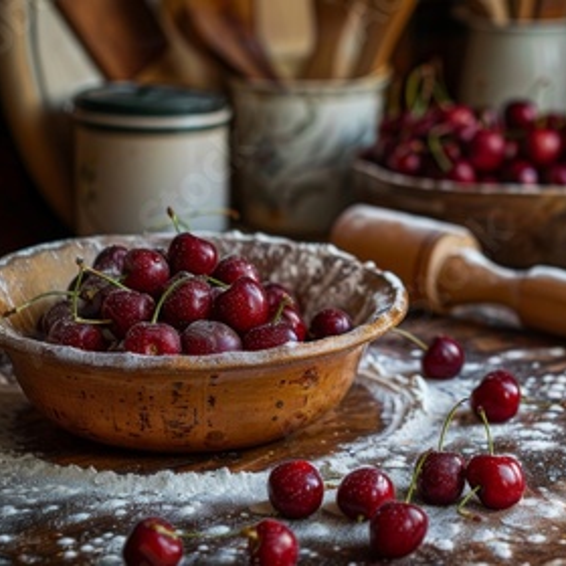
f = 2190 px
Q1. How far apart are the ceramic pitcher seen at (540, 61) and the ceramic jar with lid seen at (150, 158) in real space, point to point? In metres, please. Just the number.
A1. 0.316

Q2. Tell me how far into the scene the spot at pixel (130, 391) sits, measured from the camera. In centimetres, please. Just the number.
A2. 108.8

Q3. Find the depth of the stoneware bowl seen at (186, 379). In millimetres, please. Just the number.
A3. 1078

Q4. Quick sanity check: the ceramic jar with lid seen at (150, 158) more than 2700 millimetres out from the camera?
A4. no

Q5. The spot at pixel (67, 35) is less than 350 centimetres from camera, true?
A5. yes

